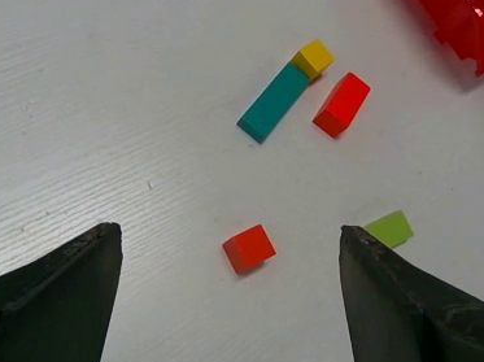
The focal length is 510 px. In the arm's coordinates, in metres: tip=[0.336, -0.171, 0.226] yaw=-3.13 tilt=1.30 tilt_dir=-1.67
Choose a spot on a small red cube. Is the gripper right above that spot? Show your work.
Small red cube: at (248, 248)
Where the gripper would land: (121, 319)
Gap right in the image ≈ 0.079 m
Gap up in the image ≈ 0.050 m
Image right, in the arm's axes = (cos(yaw), sin(yaw)) = (cos(-3.13), sin(-3.13)) = (-1.000, -0.012)
Image up, in the arm's axes = (-sin(yaw), cos(yaw)) = (0.012, -1.000)
Move = gap right · image right + gap up · image up = 0.079 · (-1.000, -0.012) + 0.050 · (0.012, -1.000) = (-0.078, -0.051) m
New position = tip + move = (0.336, -0.171) + (-0.078, -0.051) = (0.258, -0.222) m
Length of the move = √((-0.078)² + (-0.051)²) = 0.093 m
Lined up (within 0.02 m)? 0.093 ≥ 0.02, so no
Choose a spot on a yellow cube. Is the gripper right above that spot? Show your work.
Yellow cube: at (314, 57)
Where the gripper would land: (121, 319)
Gap right in the image ≈ 0.135 m
Gap up in the image ≈ 0.219 m
Image right, in the arm's axes = (cos(yaw), sin(yaw)) = (cos(-3.13), sin(-3.13)) = (-1.000, -0.012)
Image up, in the arm's axes = (-sin(yaw), cos(yaw)) = (0.012, -1.000)
Move = gap right · image right + gap up · image up = 0.135 · (-1.000, -0.012) + 0.219 · (0.012, -1.000) = (-0.132, -0.221) m
New position = tip + move = (0.336, -0.171) + (-0.132, -0.221) = (0.204, -0.392) m
Length of the move = √((-0.132)² + (-0.221)²) = 0.257 m
Lined up (within 0.02 m)? 0.257 ≥ 0.02, so no
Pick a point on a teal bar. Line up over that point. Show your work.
Teal bar: at (286, 88)
Where the gripper would land: (121, 319)
Gap right in the image ≈ 0.113 m
Gap up in the image ≈ 0.192 m
Image right, in the arm's axes = (cos(yaw), sin(yaw)) = (cos(-3.13), sin(-3.13)) = (-1.000, -0.012)
Image up, in the arm's axes = (-sin(yaw), cos(yaw)) = (0.012, -1.000)
Move = gap right · image right + gap up · image up = 0.113 · (-1.000, -0.012) + 0.192 · (0.012, -1.000) = (-0.111, -0.193) m
New position = tip + move = (0.336, -0.171) + (-0.111, -0.193) = (0.225, -0.364) m
Length of the move = √((-0.111)² + (-0.193)²) = 0.223 m
Lined up before the move (within 0.02 m)? 0.223 ≥ 0.02, so no
